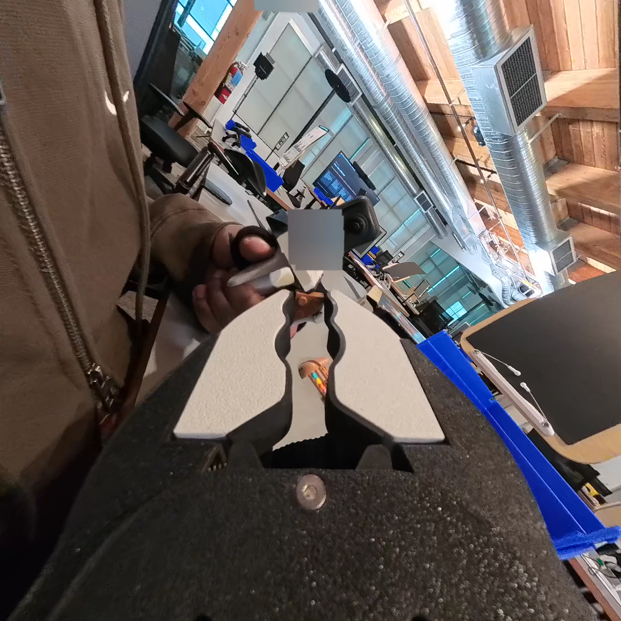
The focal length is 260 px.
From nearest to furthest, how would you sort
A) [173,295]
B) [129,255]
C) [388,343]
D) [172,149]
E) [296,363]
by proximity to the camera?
[388,343]
[129,255]
[173,295]
[296,363]
[172,149]

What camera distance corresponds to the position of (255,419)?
6.7 centimetres

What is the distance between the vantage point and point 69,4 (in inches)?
4.19

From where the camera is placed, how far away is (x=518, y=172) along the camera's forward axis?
2.943m

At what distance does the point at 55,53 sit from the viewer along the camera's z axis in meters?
0.103

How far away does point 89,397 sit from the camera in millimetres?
144

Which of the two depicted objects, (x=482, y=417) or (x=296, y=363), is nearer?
(x=482, y=417)

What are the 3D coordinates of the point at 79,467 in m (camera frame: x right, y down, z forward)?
(-0.116, 0.079, 0.131)

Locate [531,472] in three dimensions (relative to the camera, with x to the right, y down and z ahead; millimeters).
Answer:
(346, 255, 409)

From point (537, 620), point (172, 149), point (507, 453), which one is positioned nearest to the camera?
point (537, 620)

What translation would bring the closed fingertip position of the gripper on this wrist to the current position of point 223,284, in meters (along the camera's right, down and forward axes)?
(-0.077, -0.015, 0.088)

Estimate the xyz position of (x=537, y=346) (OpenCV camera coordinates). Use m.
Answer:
(0.526, 0.083, 0.604)

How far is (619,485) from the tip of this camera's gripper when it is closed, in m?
7.544

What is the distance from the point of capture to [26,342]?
0.105 m

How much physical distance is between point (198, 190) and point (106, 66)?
435 millimetres

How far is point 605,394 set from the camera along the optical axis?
1.650 ft

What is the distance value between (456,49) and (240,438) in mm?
3488

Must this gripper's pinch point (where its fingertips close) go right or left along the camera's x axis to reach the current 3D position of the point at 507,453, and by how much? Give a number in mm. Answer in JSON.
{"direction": "right", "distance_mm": 46}

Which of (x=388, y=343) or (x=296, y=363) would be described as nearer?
(x=388, y=343)

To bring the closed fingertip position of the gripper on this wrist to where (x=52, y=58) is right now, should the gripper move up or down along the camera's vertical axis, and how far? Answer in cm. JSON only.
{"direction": "up", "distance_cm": 9.0}

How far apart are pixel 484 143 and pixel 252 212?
397.4cm

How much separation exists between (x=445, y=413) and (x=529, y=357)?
709 mm

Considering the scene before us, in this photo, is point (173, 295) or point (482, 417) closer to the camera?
point (482, 417)

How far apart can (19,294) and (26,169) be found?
4.6cm

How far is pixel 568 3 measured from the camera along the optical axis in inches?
87.08

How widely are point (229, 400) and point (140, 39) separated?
0.879 meters

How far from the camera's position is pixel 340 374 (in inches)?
3.17
